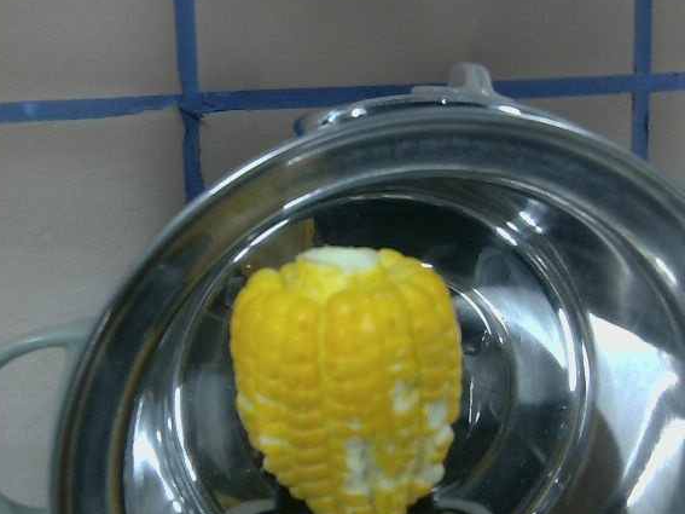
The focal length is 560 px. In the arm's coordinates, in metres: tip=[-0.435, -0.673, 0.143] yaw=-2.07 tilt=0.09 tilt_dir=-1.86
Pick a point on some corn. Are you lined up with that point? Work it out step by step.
Corn: pixel (348, 356)
Spot straight below the gripper: (301, 357)
Offset right in the image: about -0.007 m (measured in the arm's xy plane; from this camera angle, the point appears right of the landing spot)
Offset up in the image: about 0.047 m
Image right, in the arm's axes = (cos(yaw), sin(yaw)) = (cos(-2.07), sin(-2.07)) = (-0.479, -0.878)
Image up, in the arm's axes = (-sin(yaw), cos(yaw)) = (0.878, -0.479)
Move = offset right * image right + offset up * image up = -0.007 * (-0.479, -0.878) + 0.047 * (0.878, -0.479) = (0.045, -0.016) m
Target = tip + move = (-0.435, -0.673) + (0.045, -0.016) = (-0.390, -0.689) m
Length of the move = sqrt(0.045^2 + (-0.016)^2) = 0.048 m
Lined up (within 0.02 m)? 0.048 >= 0.02, so no
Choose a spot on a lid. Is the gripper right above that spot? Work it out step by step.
Lid: pixel (541, 456)
Spot straight below the gripper: (301, 357)
Offset right in the image: about 0.107 m
Offset up in the image: about -0.038 m
Image right, in the arm's axes = (cos(yaw), sin(yaw)) = (cos(-2.07), sin(-2.07)) = (-0.479, -0.878)
Image up, in the arm's axes = (-sin(yaw), cos(yaw)) = (0.878, -0.479)
Move = offset right * image right + offset up * image up = 0.107 * (-0.479, -0.878) + (-0.038) * (0.878, -0.479) = (-0.085, -0.076) m
Target = tip + move = (-0.435, -0.673) + (-0.085, -0.076) = (-0.520, -0.749) m
Length of the move = sqrt((-0.085)^2 + (-0.076)^2) = 0.114 m
Lined up (within 0.02 m)? 0.114 >= 0.02, so no
